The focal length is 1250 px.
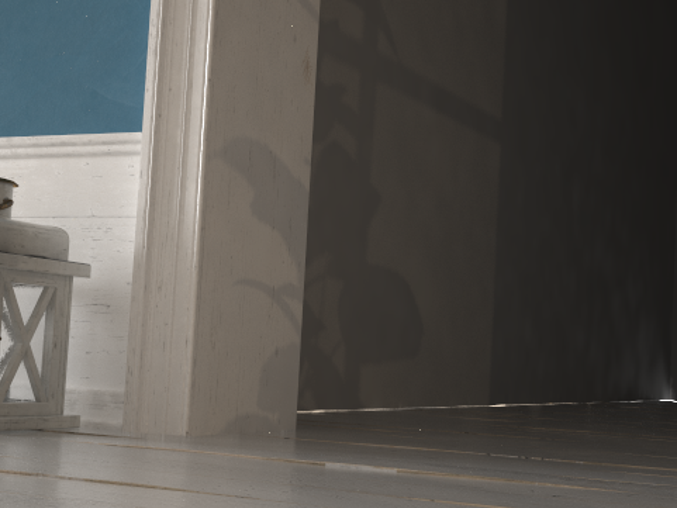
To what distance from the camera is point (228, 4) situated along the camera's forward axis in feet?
8.25

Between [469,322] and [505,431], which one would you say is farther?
[469,322]

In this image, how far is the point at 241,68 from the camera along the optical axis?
2.56 metres

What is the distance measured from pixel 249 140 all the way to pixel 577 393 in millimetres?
3908

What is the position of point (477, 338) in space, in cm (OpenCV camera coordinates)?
(55, 34, 493)

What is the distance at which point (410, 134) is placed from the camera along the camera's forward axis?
4340 mm

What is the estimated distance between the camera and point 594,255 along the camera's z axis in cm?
636

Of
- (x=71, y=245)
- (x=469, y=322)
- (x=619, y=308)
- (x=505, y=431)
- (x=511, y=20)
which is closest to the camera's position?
(x=71, y=245)

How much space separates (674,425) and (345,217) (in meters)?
1.26

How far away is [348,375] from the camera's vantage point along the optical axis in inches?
155

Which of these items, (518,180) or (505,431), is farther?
(518,180)

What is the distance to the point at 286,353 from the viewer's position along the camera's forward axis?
2.73 metres

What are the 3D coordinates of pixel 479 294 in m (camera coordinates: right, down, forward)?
(0.56, 0.16, 4.93)

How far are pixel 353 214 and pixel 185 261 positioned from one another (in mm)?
1575

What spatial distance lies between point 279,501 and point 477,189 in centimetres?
360

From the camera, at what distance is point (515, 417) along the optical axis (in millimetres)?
4045

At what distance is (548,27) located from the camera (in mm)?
5663

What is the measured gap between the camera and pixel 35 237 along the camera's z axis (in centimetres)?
240

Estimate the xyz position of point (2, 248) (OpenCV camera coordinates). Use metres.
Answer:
(-0.62, -0.01, 2.32)

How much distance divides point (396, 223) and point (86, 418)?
191cm

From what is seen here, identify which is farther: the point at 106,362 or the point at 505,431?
the point at 505,431

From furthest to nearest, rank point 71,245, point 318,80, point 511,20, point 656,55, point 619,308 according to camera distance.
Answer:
point 656,55, point 619,308, point 511,20, point 318,80, point 71,245

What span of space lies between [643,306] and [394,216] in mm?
3482
